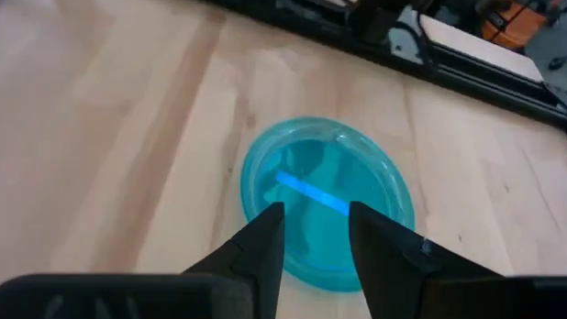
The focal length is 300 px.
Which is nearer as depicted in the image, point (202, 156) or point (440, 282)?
point (440, 282)

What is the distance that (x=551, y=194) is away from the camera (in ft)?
1.155

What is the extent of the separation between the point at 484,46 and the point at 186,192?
542mm

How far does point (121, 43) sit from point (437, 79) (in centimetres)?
38.0

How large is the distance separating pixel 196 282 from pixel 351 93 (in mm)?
331

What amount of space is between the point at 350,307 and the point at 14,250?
8.58 inches

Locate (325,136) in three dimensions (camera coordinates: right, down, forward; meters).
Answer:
(0.041, -0.023, 0.292)

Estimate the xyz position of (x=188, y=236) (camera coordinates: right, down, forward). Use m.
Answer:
(-0.066, 0.054, 0.208)

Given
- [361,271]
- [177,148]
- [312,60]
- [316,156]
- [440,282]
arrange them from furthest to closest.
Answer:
1. [312,60]
2. [316,156]
3. [177,148]
4. [361,271]
5. [440,282]

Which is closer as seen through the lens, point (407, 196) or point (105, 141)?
point (105, 141)

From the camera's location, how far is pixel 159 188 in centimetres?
22.0

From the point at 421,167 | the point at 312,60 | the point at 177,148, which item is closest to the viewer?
the point at 177,148

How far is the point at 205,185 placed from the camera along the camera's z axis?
0.759 feet

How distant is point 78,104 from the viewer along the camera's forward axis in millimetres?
238

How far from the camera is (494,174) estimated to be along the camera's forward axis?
34.0cm

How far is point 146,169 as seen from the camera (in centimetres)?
22.5

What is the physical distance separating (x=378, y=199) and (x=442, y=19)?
2.967 m

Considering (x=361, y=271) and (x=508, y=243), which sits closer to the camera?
(x=361, y=271)

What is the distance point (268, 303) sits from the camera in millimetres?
71

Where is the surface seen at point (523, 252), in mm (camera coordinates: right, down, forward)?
(239, 93, 289)

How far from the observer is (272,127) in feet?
0.918

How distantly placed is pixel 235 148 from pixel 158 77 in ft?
0.329

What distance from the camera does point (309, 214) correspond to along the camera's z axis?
24.4cm
